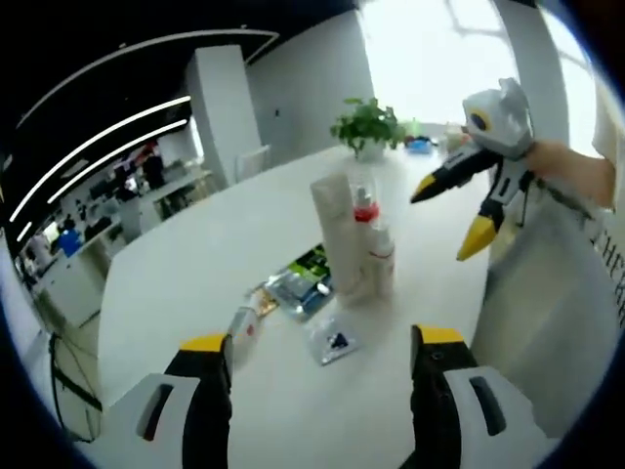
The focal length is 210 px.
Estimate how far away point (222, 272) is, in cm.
41.8
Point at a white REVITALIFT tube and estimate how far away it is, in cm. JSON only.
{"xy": [330, 191], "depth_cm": 20.7}
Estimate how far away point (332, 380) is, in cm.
19.7
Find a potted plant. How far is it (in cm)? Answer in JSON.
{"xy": [367, 129], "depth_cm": 89.0}
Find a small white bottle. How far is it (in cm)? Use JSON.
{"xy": [381, 263], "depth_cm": 25.0}
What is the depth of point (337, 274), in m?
0.258
